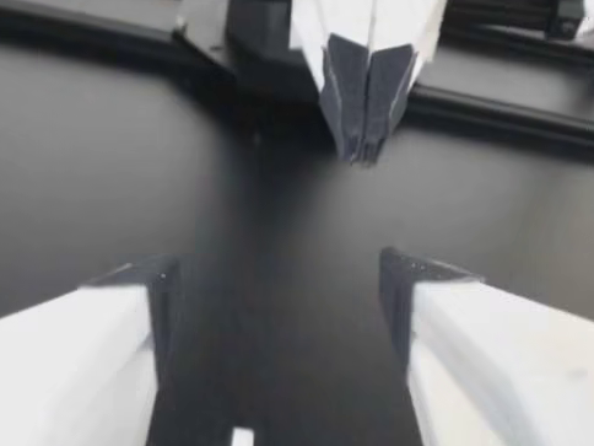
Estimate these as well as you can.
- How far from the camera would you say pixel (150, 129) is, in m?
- 0.533 meters.
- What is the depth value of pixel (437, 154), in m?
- 0.578 meters.
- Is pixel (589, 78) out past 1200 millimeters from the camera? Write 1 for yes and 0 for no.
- 0
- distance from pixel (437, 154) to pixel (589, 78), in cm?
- 24.4 centimeters.
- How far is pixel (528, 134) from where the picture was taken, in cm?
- 62.6 centimeters.
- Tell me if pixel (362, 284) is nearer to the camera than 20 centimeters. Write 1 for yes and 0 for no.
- 0
